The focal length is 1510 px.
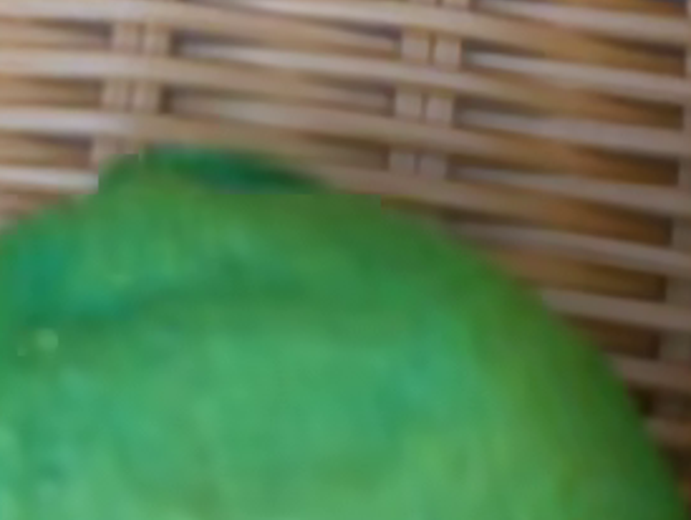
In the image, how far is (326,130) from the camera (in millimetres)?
168

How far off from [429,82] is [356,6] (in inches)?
0.46

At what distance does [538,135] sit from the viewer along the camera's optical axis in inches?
6.70

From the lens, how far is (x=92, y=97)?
168 millimetres

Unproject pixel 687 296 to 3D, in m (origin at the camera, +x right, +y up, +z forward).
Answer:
(0.037, -0.004, 0.172)

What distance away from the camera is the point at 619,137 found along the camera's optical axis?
171 mm

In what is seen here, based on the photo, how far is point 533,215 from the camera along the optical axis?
0.170 m

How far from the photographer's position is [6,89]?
16.8 centimetres

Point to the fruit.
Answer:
(223, 483)

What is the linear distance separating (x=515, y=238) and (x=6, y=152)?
0.189ft

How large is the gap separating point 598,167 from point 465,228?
1.6cm

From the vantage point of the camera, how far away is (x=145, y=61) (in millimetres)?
167

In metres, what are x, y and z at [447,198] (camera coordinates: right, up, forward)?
(0.011, 0.007, 0.170)

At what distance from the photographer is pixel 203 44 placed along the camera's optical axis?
0.168 metres
